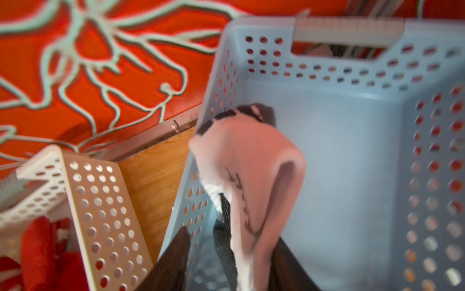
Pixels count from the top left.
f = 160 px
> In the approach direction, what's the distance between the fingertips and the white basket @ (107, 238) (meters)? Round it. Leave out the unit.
0.05
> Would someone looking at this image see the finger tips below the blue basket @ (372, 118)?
yes
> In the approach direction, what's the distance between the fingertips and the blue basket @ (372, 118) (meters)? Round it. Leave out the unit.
0.11
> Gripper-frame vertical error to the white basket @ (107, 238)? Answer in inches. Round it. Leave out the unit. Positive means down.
3
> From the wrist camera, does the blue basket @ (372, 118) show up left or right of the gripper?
right
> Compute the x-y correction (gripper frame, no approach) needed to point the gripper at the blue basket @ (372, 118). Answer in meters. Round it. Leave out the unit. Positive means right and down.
0.16, -0.03
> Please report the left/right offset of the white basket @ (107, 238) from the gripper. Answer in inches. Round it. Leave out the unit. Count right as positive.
-5
